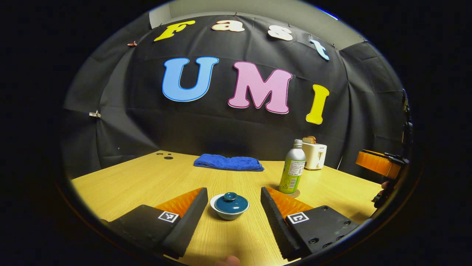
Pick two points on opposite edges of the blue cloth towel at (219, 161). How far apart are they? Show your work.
True span ~ 34.2 cm
Endpoints: (195, 160), (262, 165)
Apparent span = sqrt((262 - 195)**2 + (165 - 160)**2) = 67 px
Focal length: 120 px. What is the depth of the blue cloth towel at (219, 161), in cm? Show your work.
Distance from the camera = focal length * true span / apparent span = 120 * 34.2 / 67 = 61.3 cm
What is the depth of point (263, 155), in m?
0.77
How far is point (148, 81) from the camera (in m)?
0.52
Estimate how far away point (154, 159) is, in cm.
51.2
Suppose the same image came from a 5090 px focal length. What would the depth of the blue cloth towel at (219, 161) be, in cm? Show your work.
Distance from the camera = focal length * true span / apparent span = 5090 * 34.2 / 67 = 2598.2 cm
